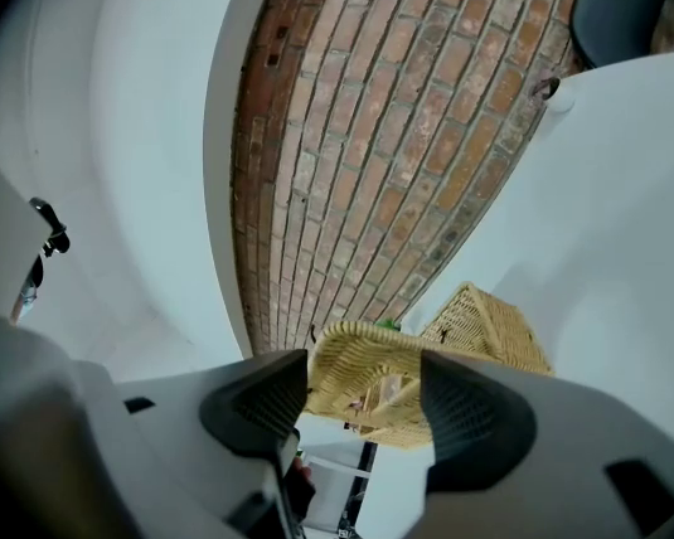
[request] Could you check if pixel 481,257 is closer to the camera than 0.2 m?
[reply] no
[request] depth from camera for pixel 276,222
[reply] 0.590 m
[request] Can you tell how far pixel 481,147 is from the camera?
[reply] 0.273 m
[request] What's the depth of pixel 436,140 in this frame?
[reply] 0.304 m
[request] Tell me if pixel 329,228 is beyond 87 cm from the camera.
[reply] no
